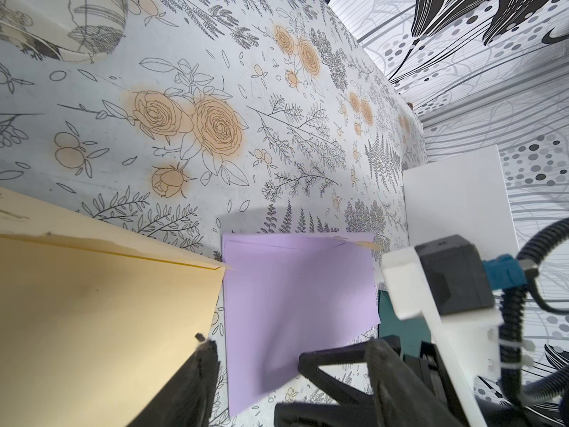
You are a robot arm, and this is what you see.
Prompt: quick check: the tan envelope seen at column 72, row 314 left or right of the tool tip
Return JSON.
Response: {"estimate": "left"}

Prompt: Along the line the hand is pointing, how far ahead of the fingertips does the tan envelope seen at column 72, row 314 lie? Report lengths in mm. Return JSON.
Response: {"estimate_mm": 14}

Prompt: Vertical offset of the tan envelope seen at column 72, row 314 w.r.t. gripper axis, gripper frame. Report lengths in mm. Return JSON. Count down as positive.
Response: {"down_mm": -3}

